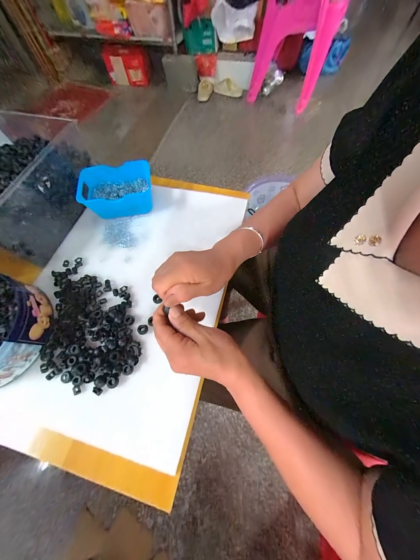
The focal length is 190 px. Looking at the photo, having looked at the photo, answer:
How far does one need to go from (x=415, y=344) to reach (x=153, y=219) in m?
0.442

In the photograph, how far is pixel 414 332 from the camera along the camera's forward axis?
5.09 inches

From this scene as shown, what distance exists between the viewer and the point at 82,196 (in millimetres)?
401

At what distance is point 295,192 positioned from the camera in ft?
1.127

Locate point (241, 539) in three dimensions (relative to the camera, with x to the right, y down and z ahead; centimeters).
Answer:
(10.2, 83.4, 62.3)

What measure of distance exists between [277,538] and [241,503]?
0.135 m

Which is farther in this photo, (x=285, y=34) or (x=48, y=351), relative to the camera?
(x=285, y=34)

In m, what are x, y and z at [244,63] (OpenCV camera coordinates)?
(0.278, -1.755, 1.568)

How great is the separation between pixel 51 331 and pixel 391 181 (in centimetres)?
50.1

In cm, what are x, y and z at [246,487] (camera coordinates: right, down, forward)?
(12.5, 71.3, 66.7)

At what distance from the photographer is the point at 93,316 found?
35.2 cm

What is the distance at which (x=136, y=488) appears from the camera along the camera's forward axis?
0.268 metres

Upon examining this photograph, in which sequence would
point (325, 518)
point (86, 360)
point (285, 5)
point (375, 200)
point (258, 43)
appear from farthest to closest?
point (258, 43), point (285, 5), point (86, 360), point (325, 518), point (375, 200)

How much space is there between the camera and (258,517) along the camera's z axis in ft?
2.094

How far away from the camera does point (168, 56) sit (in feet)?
4.929

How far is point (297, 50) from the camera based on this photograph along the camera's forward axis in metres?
1.459

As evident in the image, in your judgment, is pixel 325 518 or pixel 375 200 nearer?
pixel 375 200

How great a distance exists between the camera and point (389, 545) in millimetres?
158

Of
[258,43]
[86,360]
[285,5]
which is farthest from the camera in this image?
[258,43]

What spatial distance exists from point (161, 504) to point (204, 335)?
0.814 ft

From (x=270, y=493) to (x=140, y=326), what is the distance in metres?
0.781

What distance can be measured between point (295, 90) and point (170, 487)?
2355 mm

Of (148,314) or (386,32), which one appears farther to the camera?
(386,32)
